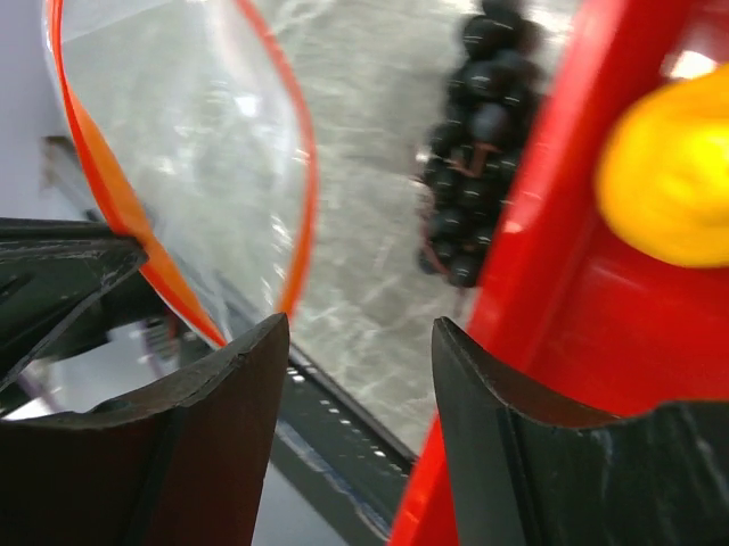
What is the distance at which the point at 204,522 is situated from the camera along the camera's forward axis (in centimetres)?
8.0

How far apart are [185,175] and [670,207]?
1.351ft

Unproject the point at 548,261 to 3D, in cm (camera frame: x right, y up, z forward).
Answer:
(7.8, 0.4, 19.9)

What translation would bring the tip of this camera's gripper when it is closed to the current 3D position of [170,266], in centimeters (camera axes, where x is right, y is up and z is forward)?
(-7.8, 2.0, 3.3)

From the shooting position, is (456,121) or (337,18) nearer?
(456,121)

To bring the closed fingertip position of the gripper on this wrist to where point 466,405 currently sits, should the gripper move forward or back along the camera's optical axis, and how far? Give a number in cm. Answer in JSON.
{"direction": "back", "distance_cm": 5.8}

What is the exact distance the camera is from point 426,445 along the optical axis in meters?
0.227

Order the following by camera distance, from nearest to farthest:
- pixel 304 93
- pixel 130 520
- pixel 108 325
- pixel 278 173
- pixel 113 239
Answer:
pixel 130 520 < pixel 113 239 < pixel 304 93 < pixel 278 173 < pixel 108 325

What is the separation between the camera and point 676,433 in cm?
3.3

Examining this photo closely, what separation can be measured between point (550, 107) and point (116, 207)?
0.159 m

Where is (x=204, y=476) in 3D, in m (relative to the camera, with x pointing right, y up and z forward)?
(-0.030, -0.037, 0.079)

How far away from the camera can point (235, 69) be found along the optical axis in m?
0.362

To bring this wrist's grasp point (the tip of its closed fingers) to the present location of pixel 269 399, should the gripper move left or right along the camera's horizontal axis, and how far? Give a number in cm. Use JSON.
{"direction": "left", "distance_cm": 2.3}

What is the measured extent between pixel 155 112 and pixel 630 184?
0.438 metres

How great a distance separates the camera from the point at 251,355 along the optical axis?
10.8cm

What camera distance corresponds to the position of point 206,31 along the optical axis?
37.2 centimetres

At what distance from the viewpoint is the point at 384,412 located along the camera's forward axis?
1.139ft

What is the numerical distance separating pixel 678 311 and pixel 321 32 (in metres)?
0.272

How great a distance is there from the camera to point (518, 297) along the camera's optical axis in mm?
191

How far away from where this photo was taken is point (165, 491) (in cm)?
6.5

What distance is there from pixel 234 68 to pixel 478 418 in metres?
0.366

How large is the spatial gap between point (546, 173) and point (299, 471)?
1.209 ft

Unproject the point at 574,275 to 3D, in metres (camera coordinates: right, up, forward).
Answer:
(0.106, -0.003, 0.235)

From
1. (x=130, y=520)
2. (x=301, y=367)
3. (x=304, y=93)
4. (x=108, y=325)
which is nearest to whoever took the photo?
(x=130, y=520)

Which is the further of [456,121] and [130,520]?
[456,121]

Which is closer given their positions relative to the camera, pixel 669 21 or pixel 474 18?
pixel 669 21

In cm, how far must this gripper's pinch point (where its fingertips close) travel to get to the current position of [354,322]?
19.7
